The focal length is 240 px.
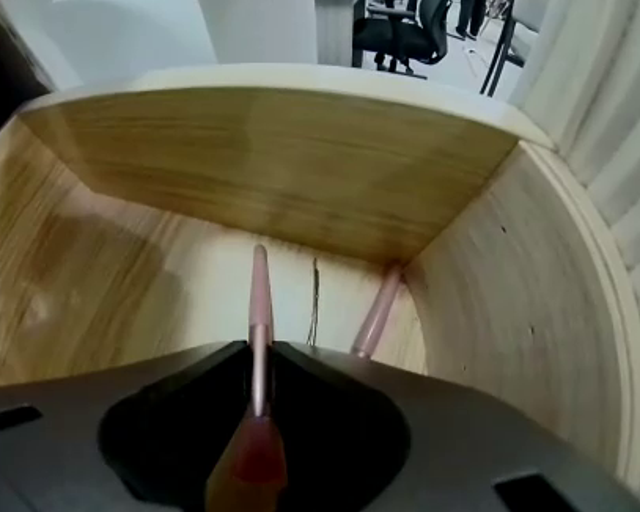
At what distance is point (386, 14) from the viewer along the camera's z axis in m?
0.94

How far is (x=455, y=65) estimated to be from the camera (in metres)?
1.74

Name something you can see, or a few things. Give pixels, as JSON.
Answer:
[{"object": "thin dark stick", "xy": [315, 308]}, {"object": "thin pink pen", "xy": [260, 322]}]

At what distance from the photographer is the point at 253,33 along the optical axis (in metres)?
0.37

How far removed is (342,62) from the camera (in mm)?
1133

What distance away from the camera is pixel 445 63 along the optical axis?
1743 mm
